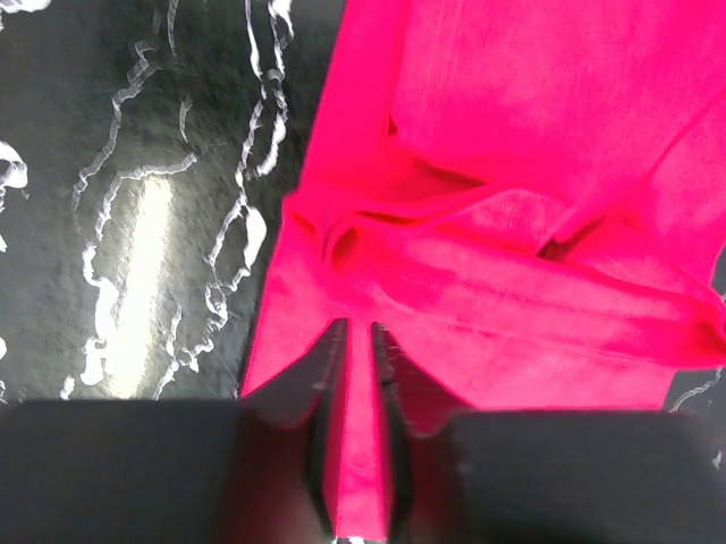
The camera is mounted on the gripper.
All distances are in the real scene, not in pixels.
A straight line from pixel x=640, y=22 to pixel x=278, y=166 would be 179mm long.
The photo places pixel x=231, y=171 at a depth of 194mm.
The photo places pixel x=278, y=166 at a depth of 198mm.
Pixel x=640, y=22 lies at roughly 202mm from the camera.
The range from the camera to pixel x=412, y=333 is 220mm.
Pixel x=64, y=317 appears at a camera distance of 197mm.
For pixel x=640, y=285 versus pixel x=90, y=145, the deeper object is pixel x=640, y=285.
